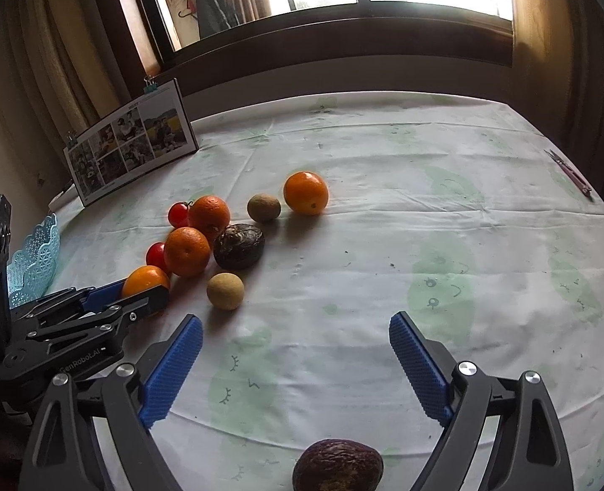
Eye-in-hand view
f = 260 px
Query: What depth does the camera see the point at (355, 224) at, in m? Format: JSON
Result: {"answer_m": 0.203}
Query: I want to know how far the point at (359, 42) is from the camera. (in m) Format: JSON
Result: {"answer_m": 0.516}
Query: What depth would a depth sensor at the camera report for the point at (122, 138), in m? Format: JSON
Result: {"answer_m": 0.361}
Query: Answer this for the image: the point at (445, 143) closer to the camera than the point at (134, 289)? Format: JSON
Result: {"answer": false}
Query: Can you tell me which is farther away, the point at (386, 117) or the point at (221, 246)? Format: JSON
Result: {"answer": "point at (386, 117)"}
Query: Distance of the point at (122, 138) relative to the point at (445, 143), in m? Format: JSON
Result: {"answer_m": 0.521}
